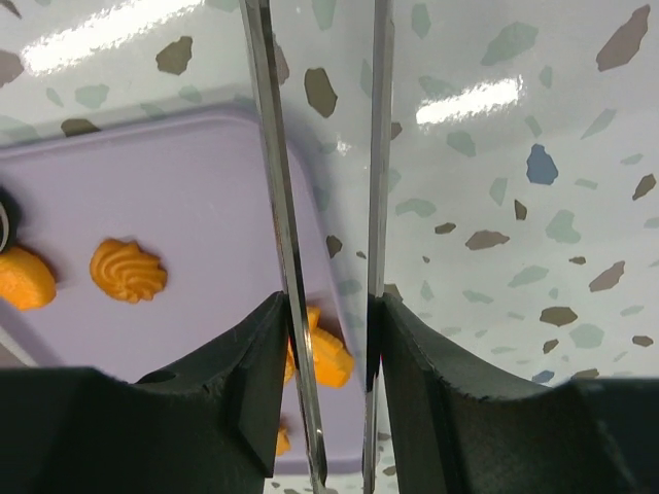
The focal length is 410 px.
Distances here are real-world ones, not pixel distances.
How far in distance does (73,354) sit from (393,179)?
0.26 metres

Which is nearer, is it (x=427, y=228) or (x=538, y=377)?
(x=427, y=228)

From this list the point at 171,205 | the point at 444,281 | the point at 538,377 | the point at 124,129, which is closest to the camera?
the point at 124,129

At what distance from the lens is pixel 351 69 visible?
0.532 feet

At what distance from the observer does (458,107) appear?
0.551 ft

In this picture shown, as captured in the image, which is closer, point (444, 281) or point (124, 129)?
point (124, 129)

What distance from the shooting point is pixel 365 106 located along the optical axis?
0.17 meters

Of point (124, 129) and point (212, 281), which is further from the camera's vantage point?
point (212, 281)

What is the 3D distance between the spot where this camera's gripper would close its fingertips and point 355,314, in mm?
98

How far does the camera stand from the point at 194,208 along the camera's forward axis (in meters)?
0.20

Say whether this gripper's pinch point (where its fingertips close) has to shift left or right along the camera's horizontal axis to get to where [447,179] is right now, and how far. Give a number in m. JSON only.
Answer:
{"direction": "right", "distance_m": 0.052}

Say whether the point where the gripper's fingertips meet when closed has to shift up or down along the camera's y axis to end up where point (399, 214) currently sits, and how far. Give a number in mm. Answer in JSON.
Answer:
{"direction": "up", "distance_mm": 37}

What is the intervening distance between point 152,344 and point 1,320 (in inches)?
3.81

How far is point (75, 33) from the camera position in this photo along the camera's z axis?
0.16 metres

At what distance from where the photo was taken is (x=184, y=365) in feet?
0.27

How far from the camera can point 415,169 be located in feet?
0.61

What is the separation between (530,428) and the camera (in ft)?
0.14

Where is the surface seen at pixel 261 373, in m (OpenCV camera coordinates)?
(-0.017, 0.027, 0.091)

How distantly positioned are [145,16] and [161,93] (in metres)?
0.03

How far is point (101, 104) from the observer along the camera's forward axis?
7.00 inches

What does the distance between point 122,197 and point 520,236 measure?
20.2 cm

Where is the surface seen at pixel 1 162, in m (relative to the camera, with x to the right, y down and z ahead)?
(-0.165, -0.045, 0.197)

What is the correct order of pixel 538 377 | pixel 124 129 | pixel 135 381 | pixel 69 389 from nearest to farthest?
pixel 69 389, pixel 124 129, pixel 538 377, pixel 135 381

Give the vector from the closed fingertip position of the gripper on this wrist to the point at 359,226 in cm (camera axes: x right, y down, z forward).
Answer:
(1.3, -3.1, 5.8)

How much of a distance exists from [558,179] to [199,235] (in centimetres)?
17.9

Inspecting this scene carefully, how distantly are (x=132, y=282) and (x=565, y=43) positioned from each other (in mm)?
231

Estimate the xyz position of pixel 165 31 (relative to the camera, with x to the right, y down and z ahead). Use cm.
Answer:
(-6.8, -8.8, 15.8)
